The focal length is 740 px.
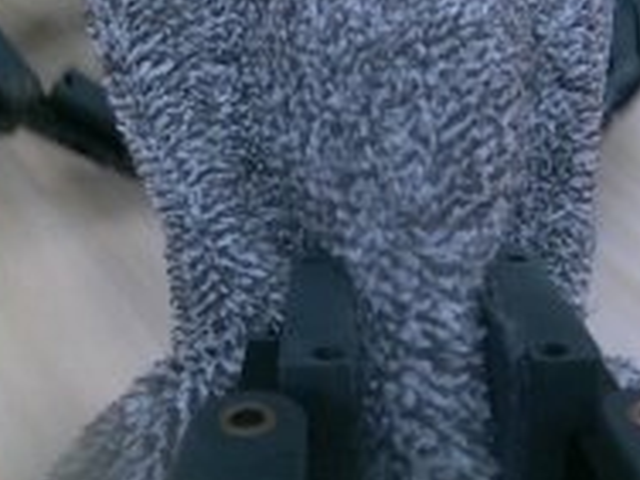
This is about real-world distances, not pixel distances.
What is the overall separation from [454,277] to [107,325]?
4.94 inches

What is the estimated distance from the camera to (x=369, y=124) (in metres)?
0.097

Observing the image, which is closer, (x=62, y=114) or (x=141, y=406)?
(x=141, y=406)

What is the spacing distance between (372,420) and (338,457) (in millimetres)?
15

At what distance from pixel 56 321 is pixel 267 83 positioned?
123mm

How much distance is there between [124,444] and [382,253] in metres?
0.040

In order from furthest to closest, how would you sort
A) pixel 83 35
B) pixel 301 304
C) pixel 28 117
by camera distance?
pixel 83 35
pixel 28 117
pixel 301 304

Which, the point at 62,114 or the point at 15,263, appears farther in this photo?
the point at 15,263

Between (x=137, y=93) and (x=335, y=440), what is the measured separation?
0.058 m

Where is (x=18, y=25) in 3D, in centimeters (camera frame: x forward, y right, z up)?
(25.8, -10.3, 7.3)

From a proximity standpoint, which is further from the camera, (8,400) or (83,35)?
(83,35)

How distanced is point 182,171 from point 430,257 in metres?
0.037

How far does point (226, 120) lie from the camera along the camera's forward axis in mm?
104

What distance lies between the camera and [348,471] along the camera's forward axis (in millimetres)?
75

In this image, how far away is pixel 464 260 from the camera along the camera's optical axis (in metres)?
0.095

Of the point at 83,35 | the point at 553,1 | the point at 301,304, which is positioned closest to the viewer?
the point at 301,304

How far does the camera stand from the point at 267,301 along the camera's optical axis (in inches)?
4.05

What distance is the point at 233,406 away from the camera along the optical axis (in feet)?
0.234

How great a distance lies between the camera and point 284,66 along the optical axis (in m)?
0.100

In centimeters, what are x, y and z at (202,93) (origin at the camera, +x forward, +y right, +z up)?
(10.4, -1.6, 2.0)

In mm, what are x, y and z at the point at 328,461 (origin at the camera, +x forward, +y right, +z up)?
(75, 1, -23)

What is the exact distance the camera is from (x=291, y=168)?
10.1 cm

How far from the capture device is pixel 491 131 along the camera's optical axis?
0.314ft
